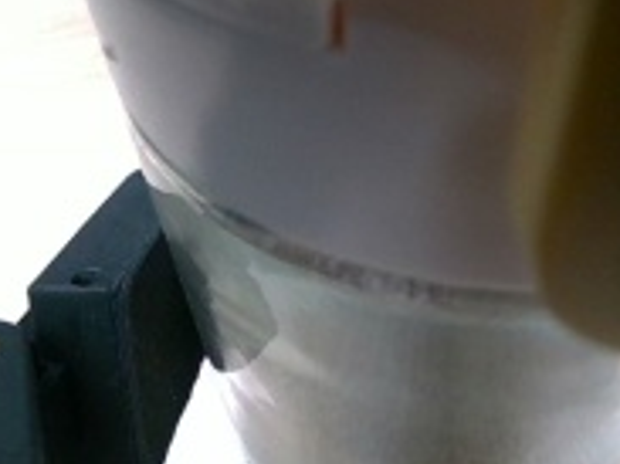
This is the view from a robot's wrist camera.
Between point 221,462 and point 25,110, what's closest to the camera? point 221,462
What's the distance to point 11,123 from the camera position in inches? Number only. 9.8
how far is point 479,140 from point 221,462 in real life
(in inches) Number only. 5.4
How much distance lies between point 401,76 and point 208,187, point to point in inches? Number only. 0.9
